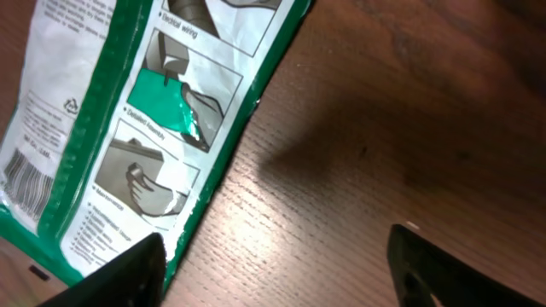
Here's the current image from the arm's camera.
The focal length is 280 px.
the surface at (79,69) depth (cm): 14.0
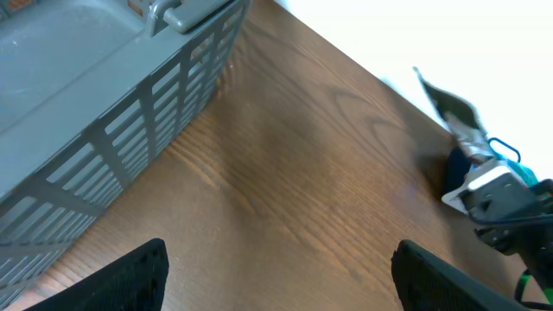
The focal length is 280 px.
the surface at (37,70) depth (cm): 32.9
